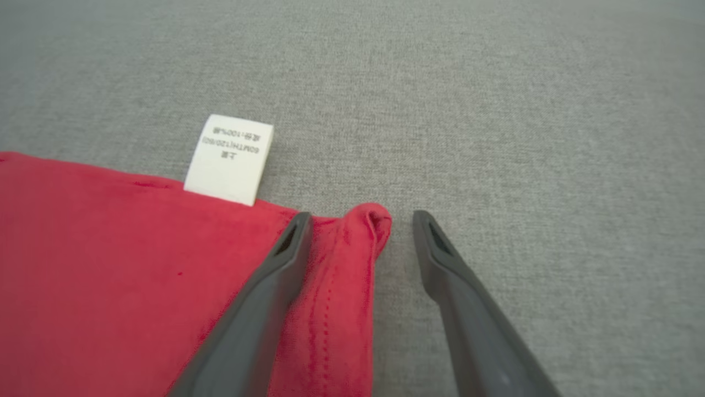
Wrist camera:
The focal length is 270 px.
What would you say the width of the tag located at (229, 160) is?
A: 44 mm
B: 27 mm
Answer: B
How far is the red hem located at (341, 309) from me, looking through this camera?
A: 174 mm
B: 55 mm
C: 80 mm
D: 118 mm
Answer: C
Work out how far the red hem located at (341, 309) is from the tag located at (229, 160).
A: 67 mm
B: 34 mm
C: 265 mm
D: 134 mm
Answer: A
